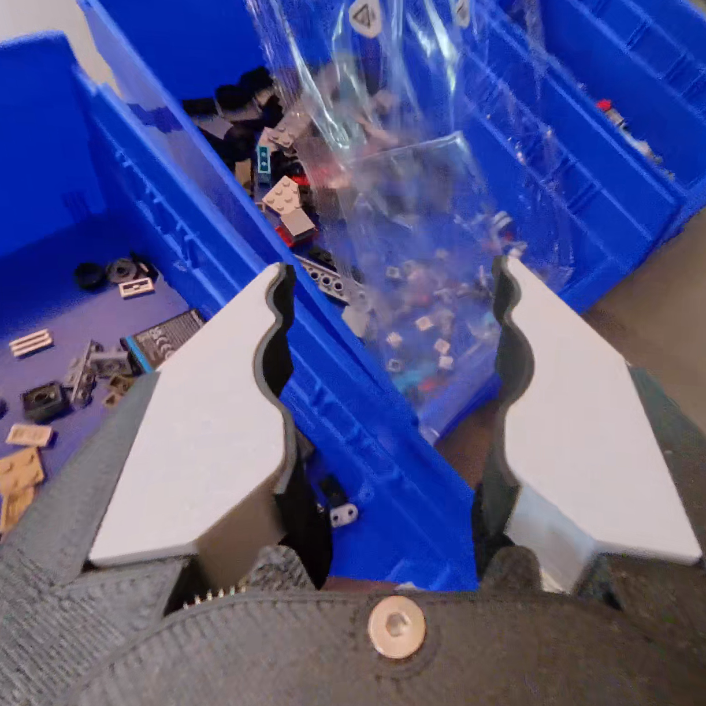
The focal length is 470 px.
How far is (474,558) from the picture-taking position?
0.597 ft

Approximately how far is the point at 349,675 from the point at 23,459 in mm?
230

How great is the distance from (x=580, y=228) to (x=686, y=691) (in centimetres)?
29.6

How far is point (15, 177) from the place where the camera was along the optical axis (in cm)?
23.6

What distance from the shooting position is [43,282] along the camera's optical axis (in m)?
0.264

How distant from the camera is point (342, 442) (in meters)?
0.211

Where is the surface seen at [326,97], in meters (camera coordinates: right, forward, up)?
(-0.009, 0.183, 0.105)

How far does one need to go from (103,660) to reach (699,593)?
0.069m

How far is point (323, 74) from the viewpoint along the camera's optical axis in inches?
7.10

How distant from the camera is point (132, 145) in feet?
0.661

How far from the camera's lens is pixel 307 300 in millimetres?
182

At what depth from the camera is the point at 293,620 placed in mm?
55

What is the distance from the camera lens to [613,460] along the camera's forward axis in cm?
7.1

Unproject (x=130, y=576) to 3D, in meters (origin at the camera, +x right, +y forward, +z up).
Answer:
(-0.027, 0.065, -0.028)

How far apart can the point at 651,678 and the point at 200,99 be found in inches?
14.16

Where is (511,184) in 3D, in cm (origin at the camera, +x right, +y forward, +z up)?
(11.6, 31.4, 12.3)

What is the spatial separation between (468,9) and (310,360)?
197 millimetres
